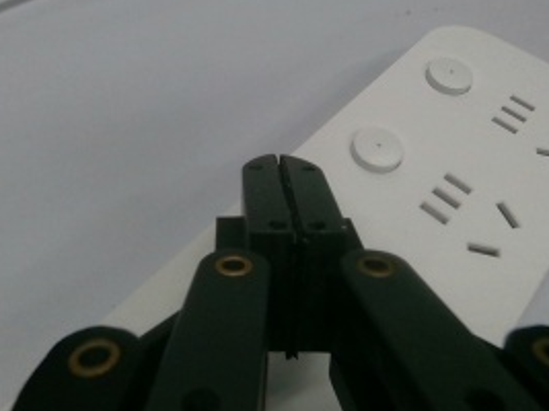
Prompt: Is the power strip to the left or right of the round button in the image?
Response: right

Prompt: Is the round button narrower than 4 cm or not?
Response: yes

